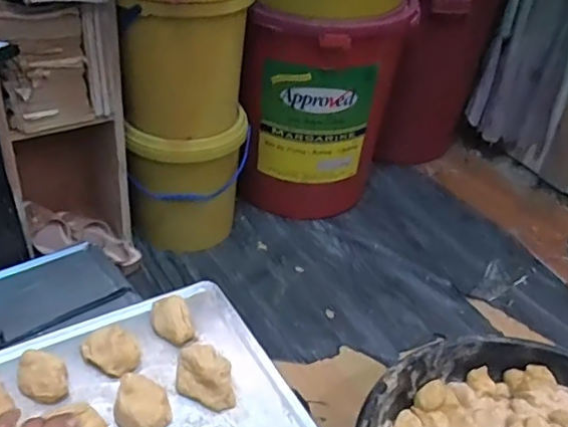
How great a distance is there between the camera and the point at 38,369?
523 millimetres

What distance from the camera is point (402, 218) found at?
5.111ft

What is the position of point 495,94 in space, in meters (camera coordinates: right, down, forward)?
(0.637, -0.357, 1.729)

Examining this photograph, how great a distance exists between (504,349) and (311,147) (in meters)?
0.63

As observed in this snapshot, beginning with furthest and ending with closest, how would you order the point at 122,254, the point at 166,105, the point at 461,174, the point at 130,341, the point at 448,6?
the point at 461,174, the point at 448,6, the point at 122,254, the point at 166,105, the point at 130,341

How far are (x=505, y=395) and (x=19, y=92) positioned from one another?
39.27 inches

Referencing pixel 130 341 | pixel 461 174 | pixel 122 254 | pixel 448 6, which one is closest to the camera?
pixel 130 341

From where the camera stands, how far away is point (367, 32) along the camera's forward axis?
46.53 inches

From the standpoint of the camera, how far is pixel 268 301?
4.041 feet

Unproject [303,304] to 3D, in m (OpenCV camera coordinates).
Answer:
(0.044, 0.206, 1.272)

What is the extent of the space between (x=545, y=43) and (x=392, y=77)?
1.699ft

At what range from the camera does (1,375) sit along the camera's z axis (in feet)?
1.77

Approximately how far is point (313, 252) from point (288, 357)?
325 millimetres

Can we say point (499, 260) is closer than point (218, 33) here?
No

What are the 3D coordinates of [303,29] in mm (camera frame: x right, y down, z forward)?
(39, -369, 1153)

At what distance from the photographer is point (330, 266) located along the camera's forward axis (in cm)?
138.2

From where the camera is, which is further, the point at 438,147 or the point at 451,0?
the point at 438,147

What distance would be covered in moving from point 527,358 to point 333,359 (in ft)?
1.20

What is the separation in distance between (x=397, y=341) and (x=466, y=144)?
0.85 m

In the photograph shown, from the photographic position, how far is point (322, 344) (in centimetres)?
120.1

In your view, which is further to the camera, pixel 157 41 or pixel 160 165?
pixel 160 165

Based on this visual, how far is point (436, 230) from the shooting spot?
152.0cm

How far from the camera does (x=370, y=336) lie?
123.3cm
